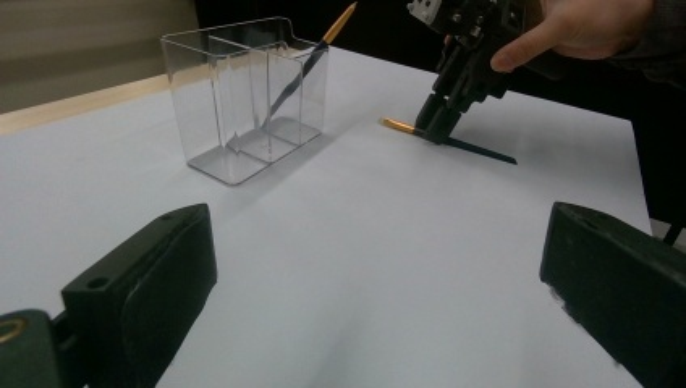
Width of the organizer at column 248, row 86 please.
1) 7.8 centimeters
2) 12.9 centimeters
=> 2
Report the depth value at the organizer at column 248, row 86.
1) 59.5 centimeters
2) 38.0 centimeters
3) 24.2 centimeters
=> 3
